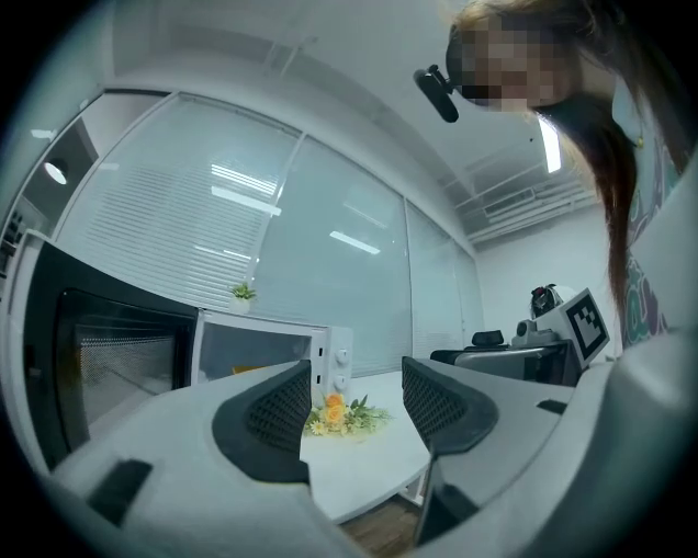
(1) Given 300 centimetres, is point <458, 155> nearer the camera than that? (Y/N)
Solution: Y
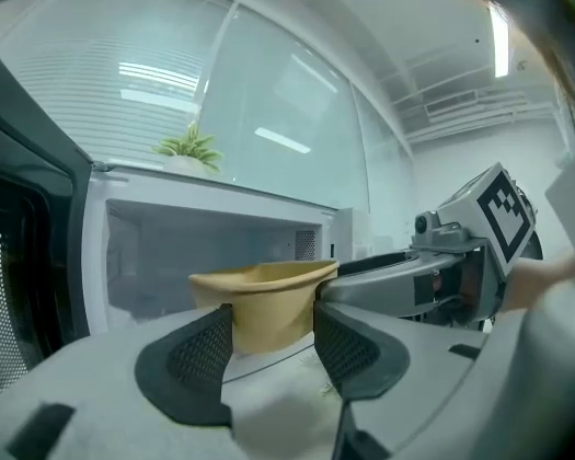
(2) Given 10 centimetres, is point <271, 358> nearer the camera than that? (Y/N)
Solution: N
